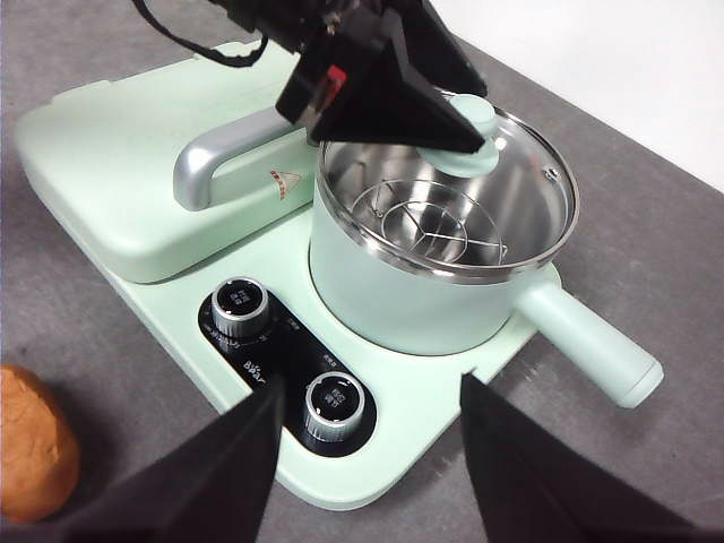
Which horizontal direction in the frame should the gripper slide to line up with the silver handle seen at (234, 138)?
left
Horizontally, is the gripper to the left or right of the potato in the frame?
right
In the displayed image, does the potato lie down or up relative to the silver handle?
down
